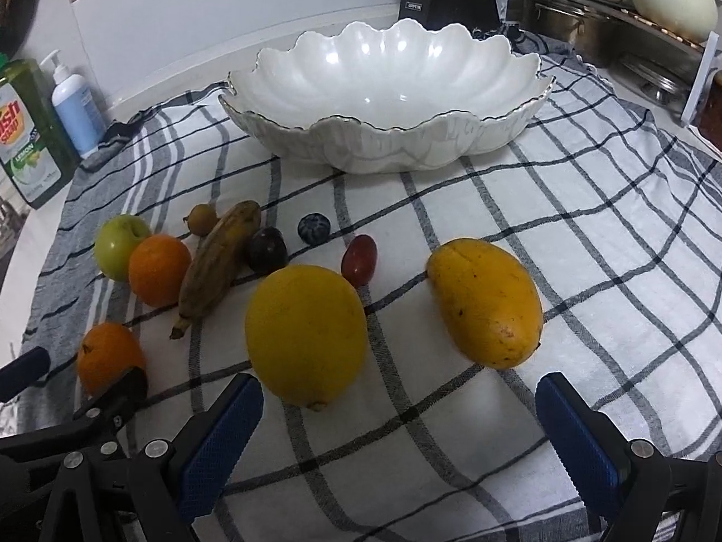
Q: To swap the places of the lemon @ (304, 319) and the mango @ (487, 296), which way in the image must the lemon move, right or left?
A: right
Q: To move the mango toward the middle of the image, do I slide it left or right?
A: left
